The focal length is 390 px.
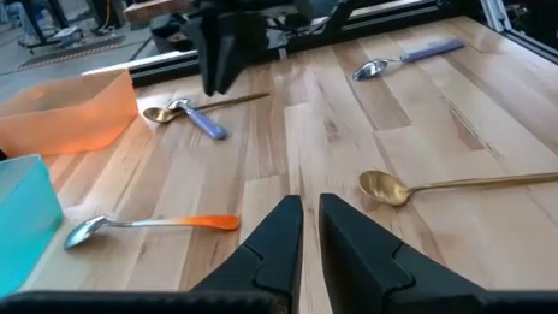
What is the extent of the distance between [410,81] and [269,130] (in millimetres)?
185

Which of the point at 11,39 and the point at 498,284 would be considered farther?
the point at 11,39

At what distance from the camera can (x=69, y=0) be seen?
5255 mm

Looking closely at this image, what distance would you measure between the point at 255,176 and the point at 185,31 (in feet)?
0.566

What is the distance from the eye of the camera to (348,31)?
0.642 metres

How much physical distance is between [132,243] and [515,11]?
2.189ft

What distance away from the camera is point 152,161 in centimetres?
45.2

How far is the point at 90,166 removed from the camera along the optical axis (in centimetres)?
47.4

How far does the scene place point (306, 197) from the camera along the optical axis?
1.107ft

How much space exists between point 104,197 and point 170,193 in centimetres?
7.8

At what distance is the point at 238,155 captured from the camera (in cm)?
42.0

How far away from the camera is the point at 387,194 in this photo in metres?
0.310

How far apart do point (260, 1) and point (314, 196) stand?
192 mm

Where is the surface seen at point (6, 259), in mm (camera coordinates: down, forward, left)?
(82, 312, 219)

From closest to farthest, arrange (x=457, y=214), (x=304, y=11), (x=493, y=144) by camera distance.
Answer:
(x=457, y=214)
(x=493, y=144)
(x=304, y=11)

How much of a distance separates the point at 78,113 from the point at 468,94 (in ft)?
1.521

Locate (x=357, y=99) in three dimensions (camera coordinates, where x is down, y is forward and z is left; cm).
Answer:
(-7.0, 46.8, -9.5)

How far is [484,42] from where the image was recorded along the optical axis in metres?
0.524

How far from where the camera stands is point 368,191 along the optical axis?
0.309 m

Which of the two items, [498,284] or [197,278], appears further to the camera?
[197,278]

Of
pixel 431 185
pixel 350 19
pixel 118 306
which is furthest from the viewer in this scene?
pixel 350 19

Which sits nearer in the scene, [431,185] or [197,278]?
[197,278]

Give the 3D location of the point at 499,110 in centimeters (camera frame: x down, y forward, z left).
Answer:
(-4.7, 38.4, -21.9)
